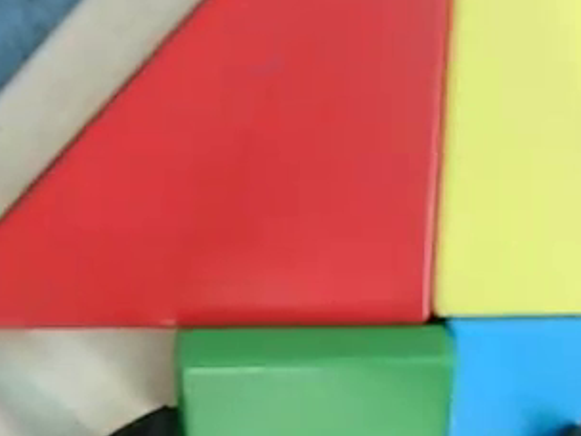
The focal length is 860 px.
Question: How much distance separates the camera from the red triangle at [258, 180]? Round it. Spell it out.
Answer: eleven centimetres

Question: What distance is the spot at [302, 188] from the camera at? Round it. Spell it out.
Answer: eleven centimetres

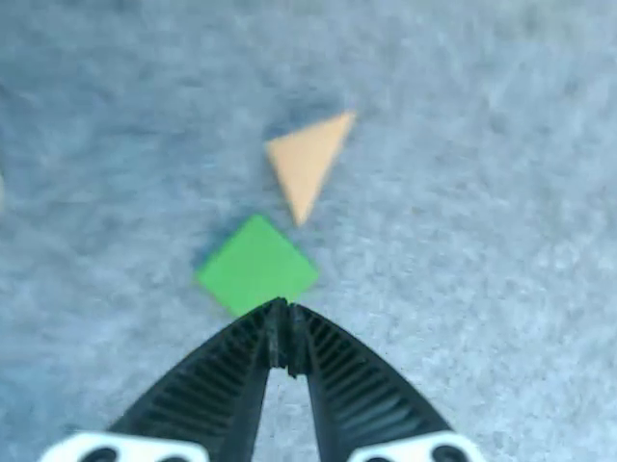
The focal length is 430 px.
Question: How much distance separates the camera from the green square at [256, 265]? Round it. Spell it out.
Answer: sixteen centimetres

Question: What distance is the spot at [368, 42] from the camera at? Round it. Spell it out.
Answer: sixteen centimetres

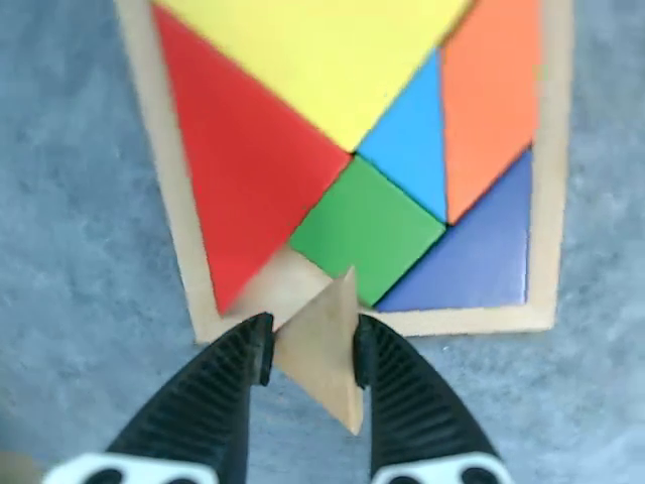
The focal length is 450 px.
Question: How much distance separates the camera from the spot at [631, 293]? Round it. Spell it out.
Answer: fifteen centimetres

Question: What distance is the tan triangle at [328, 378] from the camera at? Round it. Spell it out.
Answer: twelve centimetres

